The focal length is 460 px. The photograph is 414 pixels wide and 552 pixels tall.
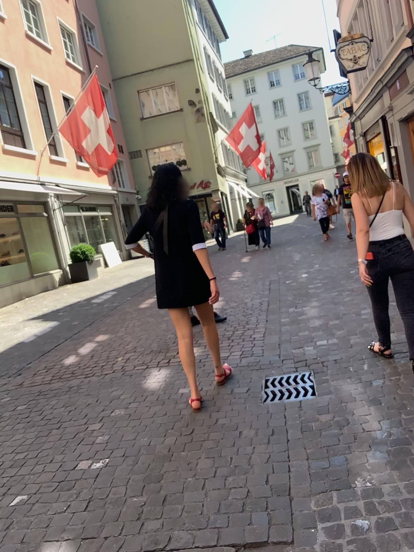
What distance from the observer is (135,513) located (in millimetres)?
2150

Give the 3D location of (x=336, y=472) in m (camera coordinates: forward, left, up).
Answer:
(2.19, -0.61, -0.94)

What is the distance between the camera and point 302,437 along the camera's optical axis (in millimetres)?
2568

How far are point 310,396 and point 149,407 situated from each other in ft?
3.82

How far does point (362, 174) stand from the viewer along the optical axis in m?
3.12

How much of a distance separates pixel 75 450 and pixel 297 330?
8.48 ft

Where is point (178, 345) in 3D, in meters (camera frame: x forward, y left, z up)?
(3.22, 0.20, -0.49)

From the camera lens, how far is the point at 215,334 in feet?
11.9

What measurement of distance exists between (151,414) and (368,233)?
77.0 inches

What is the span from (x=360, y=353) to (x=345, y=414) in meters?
1.02

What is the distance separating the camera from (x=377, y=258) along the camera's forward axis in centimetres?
307

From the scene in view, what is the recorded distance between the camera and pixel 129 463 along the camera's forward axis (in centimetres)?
260

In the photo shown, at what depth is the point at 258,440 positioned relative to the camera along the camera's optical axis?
263 cm

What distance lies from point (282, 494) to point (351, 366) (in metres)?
1.54

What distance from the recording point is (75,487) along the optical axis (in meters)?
2.45

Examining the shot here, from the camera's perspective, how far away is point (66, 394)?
3.93 m

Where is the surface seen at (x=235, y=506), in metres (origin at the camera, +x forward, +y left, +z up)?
(2.08, -0.12, -1.05)

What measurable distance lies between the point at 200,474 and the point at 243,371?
4.88 feet
